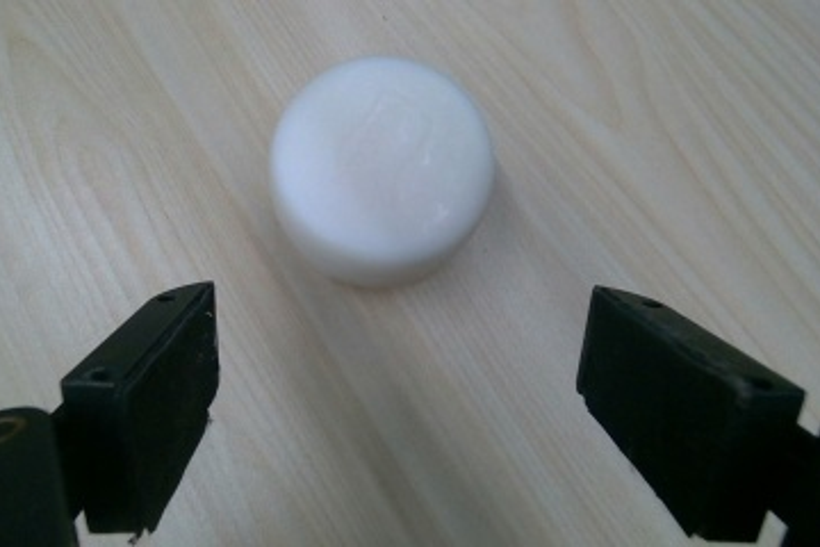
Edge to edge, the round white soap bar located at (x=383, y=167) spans 0.064 m.
